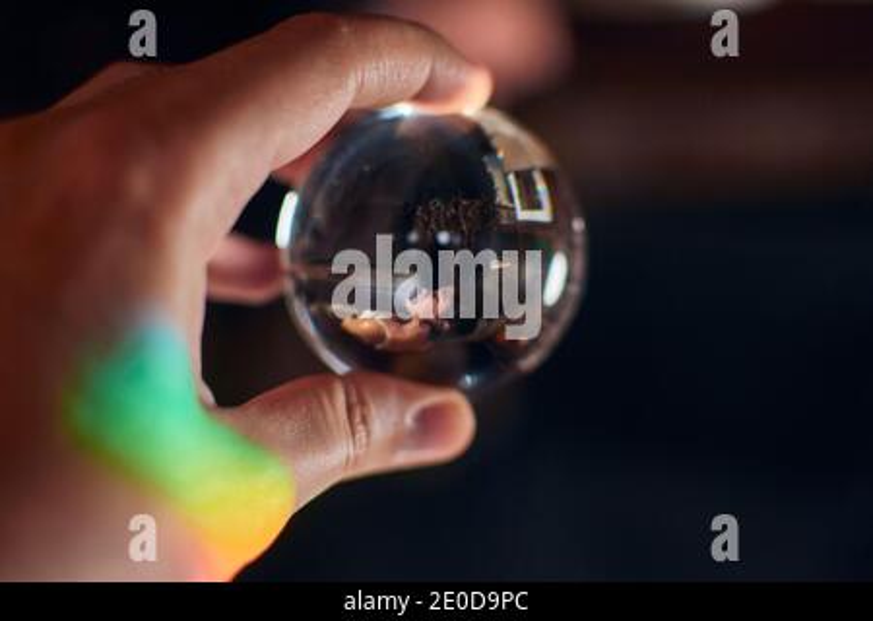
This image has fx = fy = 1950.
1. What would you say the width of the crystal ball is?
Approx. 2.4 in
2. Can you tell how far the crystal ball is from the camera?
Approx. 14.5 in
